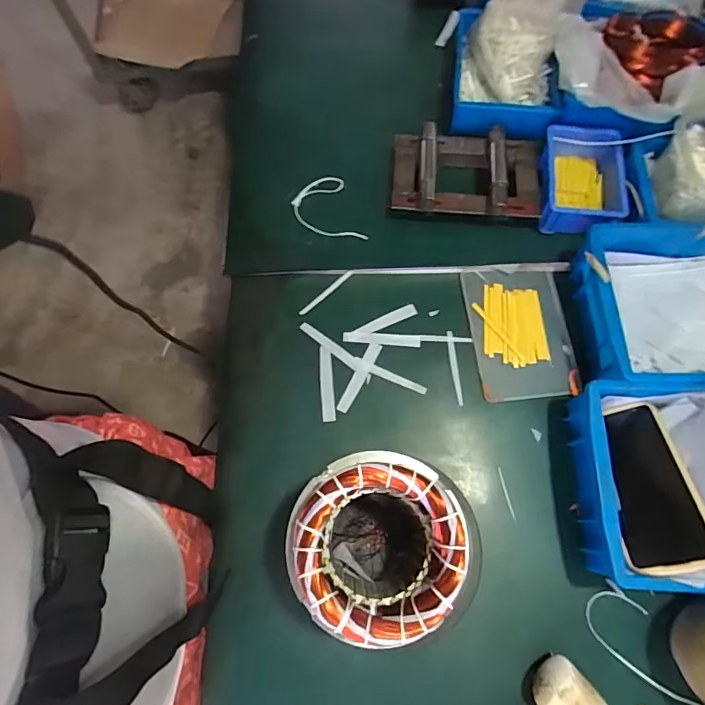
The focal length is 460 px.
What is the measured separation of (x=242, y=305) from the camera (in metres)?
0.619

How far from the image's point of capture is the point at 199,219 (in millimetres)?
1613

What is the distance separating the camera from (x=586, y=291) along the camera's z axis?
571mm

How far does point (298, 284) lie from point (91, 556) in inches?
16.76

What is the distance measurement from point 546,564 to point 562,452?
0.418 ft

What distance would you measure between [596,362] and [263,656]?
504mm

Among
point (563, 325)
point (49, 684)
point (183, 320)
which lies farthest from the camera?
point (183, 320)

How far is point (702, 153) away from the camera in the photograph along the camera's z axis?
0.561m

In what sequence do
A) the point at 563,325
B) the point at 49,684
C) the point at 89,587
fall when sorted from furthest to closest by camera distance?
the point at 563,325 > the point at 89,587 > the point at 49,684

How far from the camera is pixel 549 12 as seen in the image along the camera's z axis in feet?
1.982

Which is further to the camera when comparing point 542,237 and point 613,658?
point 542,237

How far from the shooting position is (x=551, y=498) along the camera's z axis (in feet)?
1.773

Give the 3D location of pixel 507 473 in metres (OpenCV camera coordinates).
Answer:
(0.184, 0.143, 0.549)

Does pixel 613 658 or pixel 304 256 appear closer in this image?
pixel 613 658

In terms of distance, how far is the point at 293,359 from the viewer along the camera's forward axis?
1.959 feet

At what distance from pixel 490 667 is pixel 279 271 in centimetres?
52.3

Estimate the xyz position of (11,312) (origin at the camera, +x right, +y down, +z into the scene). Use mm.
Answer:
(-1185, -138, 1609)

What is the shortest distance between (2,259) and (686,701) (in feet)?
6.618

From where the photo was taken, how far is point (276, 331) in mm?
611

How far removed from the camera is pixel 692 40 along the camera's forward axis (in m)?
0.656

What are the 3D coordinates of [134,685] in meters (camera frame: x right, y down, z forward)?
(-0.129, 0.196, 0.273)

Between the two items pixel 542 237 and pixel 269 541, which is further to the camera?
pixel 542 237

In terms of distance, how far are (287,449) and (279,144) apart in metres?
1.465
